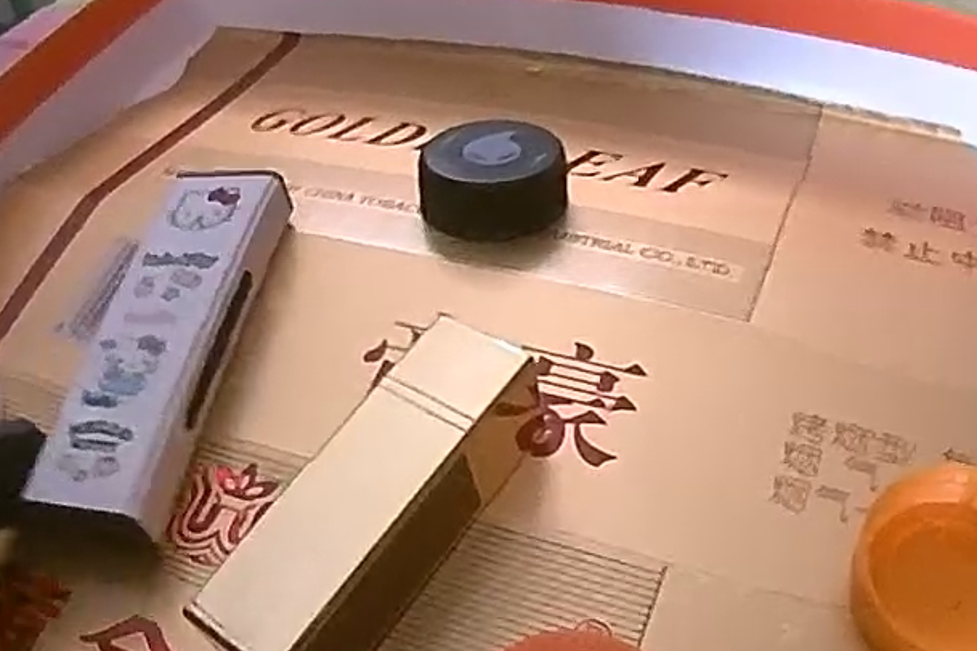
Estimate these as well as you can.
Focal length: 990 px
Q1. Looking at the frame, which way is the black cap at (x=494, y=178) from the gold box at (x=372, y=534), up or down?
A. up B. down
A1. A. up

Q2. To get to the open orange cap at (x=955, y=574), must the gold box at (x=372, y=534) move right or left in the picture?
A. left B. right
A2. B. right

Q3. With the black cap at (x=494, y=178) as the goal, is the required motion of the open orange cap at (x=955, y=574) to the left or to the right in the image?
A. right B. left
A3. B. left

Q4. If the open orange cap at (x=955, y=574) were slid to the black cap at (x=494, y=178), which way would it move in the image, down or up?
A. down B. up
A4. B. up

Q5. With the gripper camera view in mind, would the black cap at (x=494, y=178) be narrower than 0.04 m?
A. Yes B. No
A5. A. Yes

